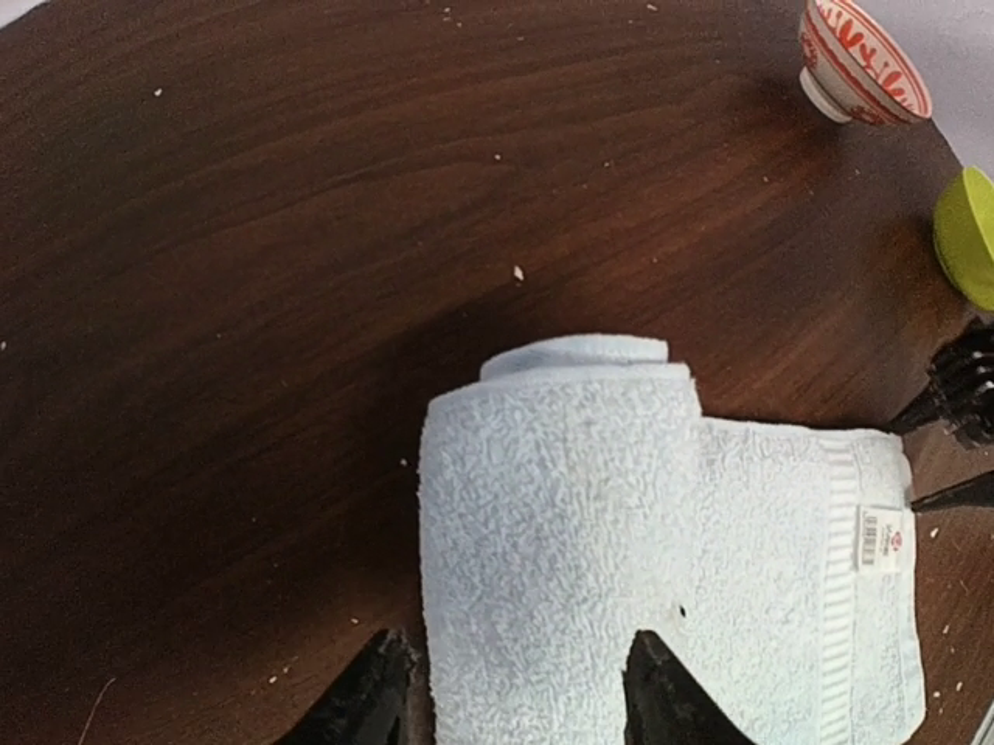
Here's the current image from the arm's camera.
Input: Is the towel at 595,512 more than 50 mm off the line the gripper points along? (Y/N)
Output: N
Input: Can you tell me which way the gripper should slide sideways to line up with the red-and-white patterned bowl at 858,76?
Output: right
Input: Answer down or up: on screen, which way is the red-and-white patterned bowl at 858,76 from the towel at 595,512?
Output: up
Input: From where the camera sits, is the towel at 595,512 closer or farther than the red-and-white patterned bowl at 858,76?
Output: closer
